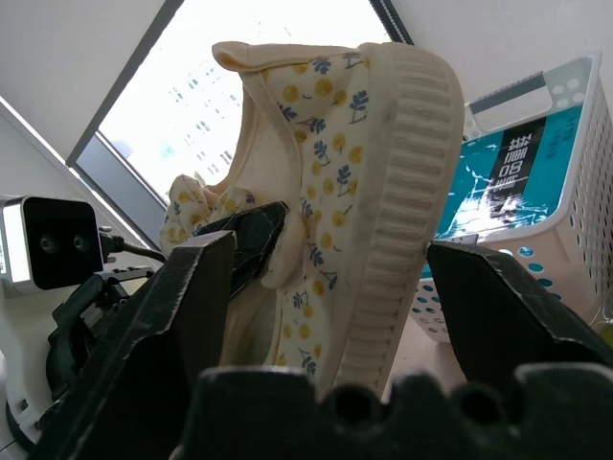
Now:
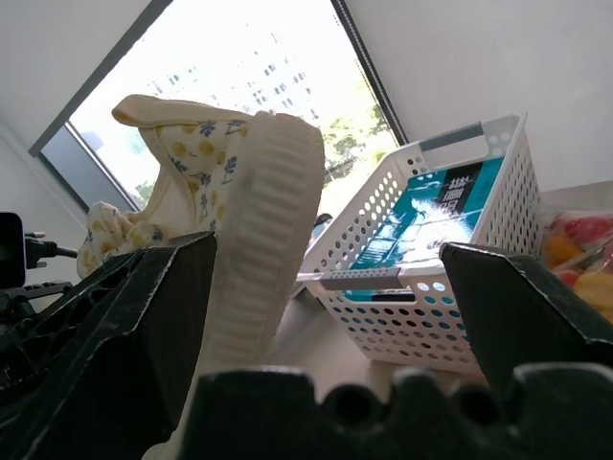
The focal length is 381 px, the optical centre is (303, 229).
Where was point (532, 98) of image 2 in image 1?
[590, 45]
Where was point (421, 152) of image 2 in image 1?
[473, 115]
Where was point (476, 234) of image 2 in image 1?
[566, 192]
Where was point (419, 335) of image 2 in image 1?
hidden
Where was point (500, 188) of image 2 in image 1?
[583, 136]
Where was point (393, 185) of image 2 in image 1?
hidden
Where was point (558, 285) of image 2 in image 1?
on the gripper
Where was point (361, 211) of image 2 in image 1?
hidden
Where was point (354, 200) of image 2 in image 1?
hidden
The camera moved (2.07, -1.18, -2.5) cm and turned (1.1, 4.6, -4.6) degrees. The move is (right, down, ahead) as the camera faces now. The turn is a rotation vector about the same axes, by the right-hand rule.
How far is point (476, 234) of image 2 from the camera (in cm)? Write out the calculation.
Match in image 1: (566, 192)
Lens distortion: small
Without the rotation = (566, 192) rotated by (-1.1, -4.6, 4.6) degrees = (525, 220)
Shift in x = 525 − 476 = 49 px
Pixels from centre = 525 − 303 = 222 px
Depth = (focal length × move right − pixels from centre × move ahead) / shift = (381 × 2.07 − 222 × (-2.5)) / 49 = (788.67 − (-555)) / 49 = 1343.67 / 49 = 27.4 cm
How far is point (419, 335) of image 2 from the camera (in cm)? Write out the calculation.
Match in image 1: hidden, so can't triangulate
Depth ≈ 32.8 cm
